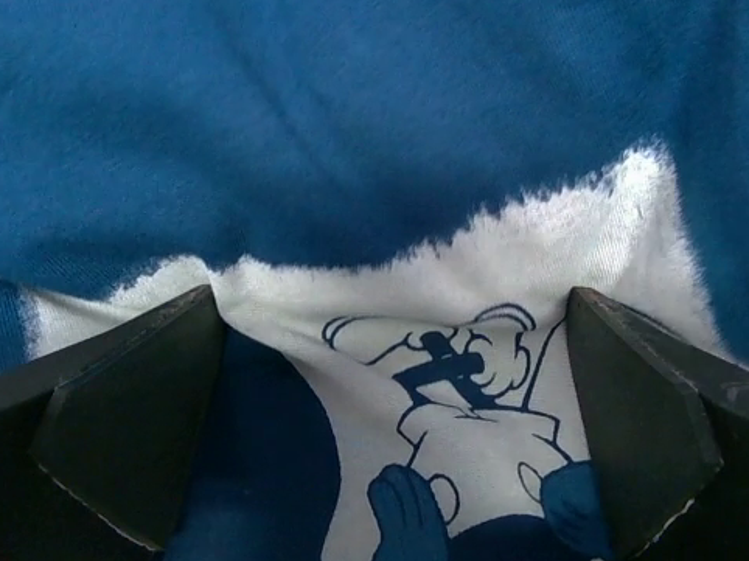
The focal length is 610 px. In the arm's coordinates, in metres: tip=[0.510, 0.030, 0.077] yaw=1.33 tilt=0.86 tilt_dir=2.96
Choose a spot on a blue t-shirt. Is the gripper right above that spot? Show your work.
Blue t-shirt: pixel (400, 98)
Spot straight below the gripper: (392, 301)
Error right in the picture ≈ 0.005 m
Error up in the picture ≈ 0.043 m
Picture right, in the arm's axes = (cos(yaw), sin(yaw)) = (cos(1.33), sin(1.33)) = (0.238, 0.971)
Picture up, in the arm's axes = (-sin(yaw), cos(yaw)) = (-0.971, 0.238)
Move = error right · picture right + error up · picture up = 0.005 · (0.238, 0.971) + 0.043 · (-0.971, 0.238) = (-0.041, 0.015) m
Goal = tip + move = (0.510, 0.030) + (-0.041, 0.015) = (0.469, 0.045) m
Length of the move = √((-0.041)² + 0.015²) = 0.044 m
Lined up (within 0.02 m)? 0.044 ≥ 0.02, so no
